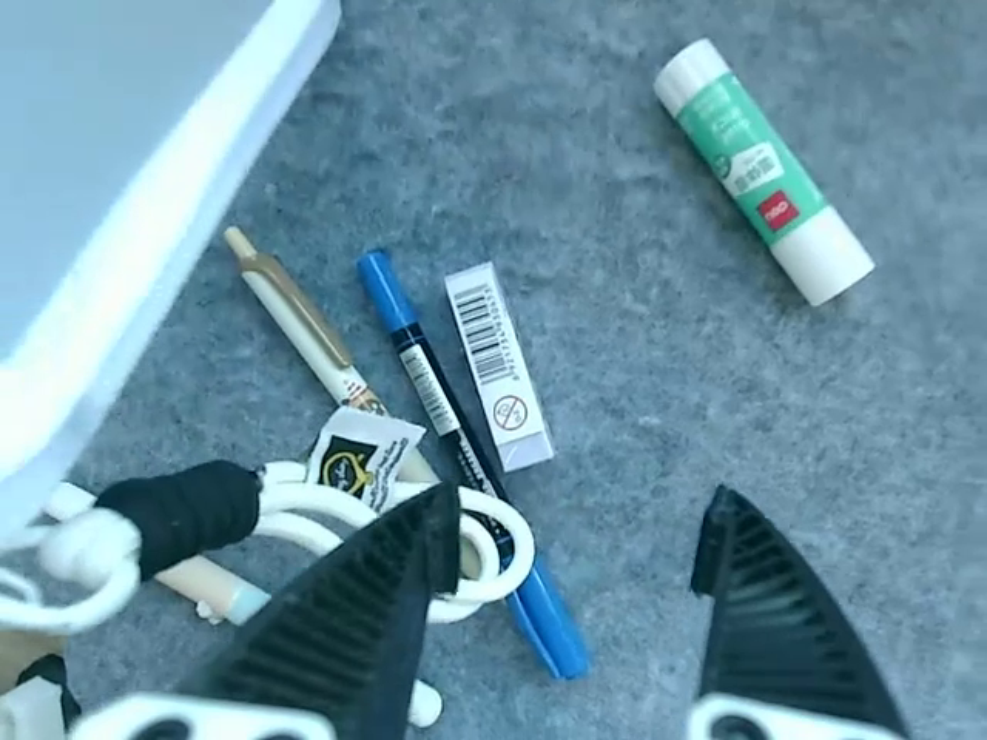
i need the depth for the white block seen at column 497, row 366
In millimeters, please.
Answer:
203
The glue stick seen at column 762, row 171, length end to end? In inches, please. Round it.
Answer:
3
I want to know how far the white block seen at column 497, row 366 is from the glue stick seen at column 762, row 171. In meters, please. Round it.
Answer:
0.09
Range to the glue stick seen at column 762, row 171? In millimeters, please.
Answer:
198
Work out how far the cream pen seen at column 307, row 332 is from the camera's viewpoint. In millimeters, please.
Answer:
216
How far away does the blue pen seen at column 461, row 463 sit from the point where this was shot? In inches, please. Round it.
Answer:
8
